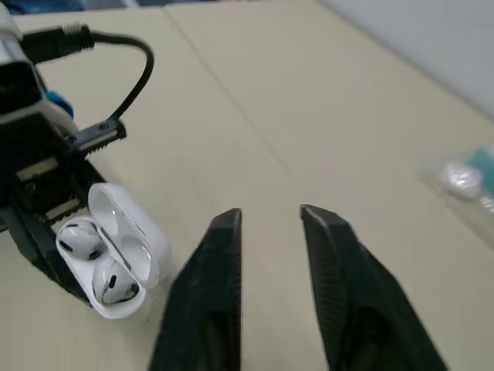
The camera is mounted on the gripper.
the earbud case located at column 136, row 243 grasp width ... 40 millimetres
